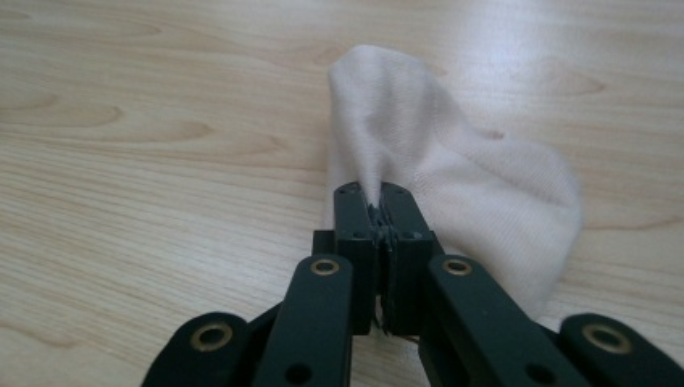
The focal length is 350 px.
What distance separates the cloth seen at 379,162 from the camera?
10.9 centimetres.

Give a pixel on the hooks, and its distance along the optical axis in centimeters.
Not visible.

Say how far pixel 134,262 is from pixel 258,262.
4.7 centimetres.

